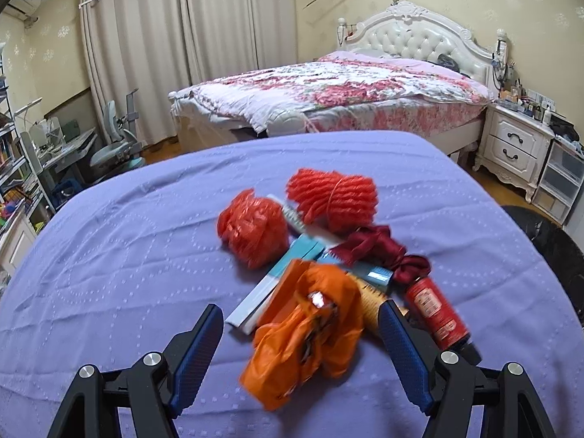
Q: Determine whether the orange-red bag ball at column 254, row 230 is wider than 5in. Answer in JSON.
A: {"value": false}
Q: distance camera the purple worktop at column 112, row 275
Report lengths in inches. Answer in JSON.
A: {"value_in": 8.0}
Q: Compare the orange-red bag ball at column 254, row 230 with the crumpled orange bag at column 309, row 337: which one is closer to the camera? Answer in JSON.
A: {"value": "crumpled orange bag"}
